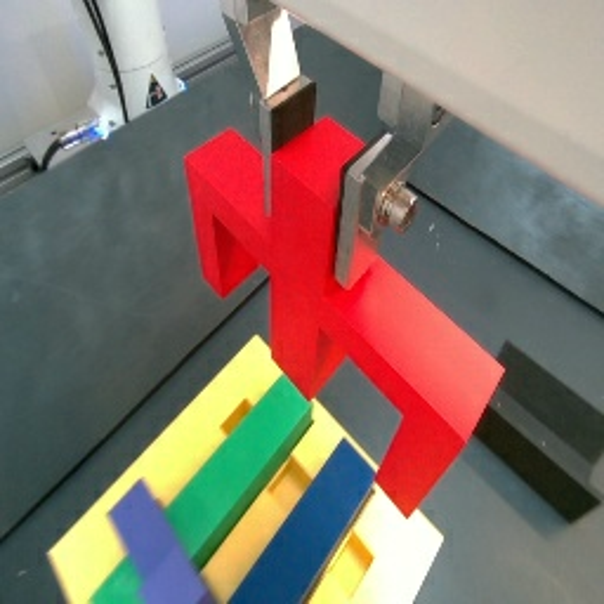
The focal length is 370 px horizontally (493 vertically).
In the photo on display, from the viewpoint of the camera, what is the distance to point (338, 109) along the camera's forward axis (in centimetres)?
58.1

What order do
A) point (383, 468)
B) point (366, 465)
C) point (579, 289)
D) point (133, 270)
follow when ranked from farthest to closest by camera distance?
point (579, 289), point (133, 270), point (366, 465), point (383, 468)

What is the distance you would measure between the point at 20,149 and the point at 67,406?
544 millimetres

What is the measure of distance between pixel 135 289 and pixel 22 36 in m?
0.539

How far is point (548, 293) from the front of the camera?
50.4 centimetres

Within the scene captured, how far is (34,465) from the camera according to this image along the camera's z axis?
358mm

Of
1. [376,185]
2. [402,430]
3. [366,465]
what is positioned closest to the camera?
[376,185]

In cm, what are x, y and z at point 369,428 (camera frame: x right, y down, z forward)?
(8.2, 10.3, 40.9)

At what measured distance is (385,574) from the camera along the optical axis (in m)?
0.290

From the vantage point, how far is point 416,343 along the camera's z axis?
13.9 cm

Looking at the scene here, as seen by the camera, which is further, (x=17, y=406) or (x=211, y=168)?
(x=17, y=406)

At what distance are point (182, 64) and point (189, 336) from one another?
25.24 inches

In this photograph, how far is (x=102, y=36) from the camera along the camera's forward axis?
46.2 cm

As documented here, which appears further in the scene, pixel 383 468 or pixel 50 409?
pixel 50 409

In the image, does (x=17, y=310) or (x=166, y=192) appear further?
(x=166, y=192)

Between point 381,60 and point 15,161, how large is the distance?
0.837m

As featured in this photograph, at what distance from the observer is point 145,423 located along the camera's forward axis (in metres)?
0.413

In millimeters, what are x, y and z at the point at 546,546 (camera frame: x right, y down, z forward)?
(239, 173, 348)

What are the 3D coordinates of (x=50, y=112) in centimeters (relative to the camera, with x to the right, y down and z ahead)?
(-50.1, -29.7, 75.0)

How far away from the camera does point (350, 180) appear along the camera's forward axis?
0.113 metres

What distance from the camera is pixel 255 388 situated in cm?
37.2

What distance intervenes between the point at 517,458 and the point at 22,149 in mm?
898

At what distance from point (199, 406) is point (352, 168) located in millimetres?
293
